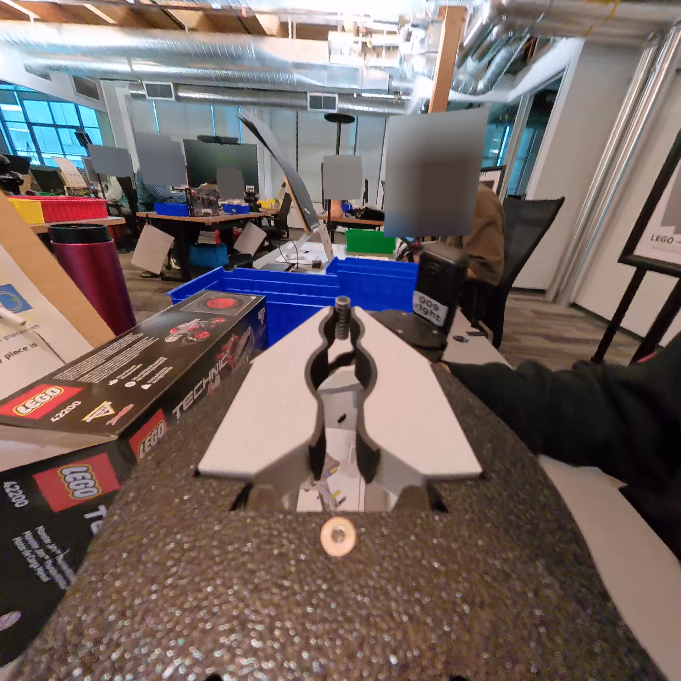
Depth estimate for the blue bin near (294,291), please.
2.2ft.
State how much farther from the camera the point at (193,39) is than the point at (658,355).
12.5ft.
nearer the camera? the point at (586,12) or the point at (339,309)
The point at (339,309).
